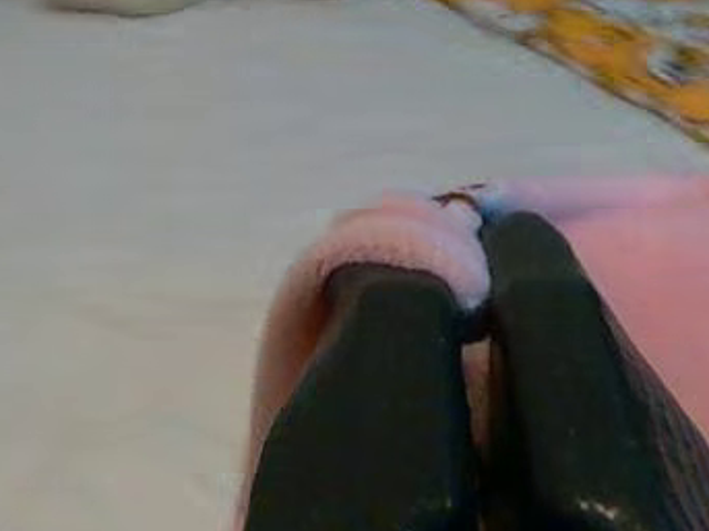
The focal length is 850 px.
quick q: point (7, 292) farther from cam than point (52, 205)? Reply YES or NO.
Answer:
NO
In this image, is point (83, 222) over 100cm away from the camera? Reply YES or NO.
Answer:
NO
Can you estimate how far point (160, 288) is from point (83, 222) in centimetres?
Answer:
11.1cm
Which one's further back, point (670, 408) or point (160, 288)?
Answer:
point (160, 288)
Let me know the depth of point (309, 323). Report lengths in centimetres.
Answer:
9.7cm
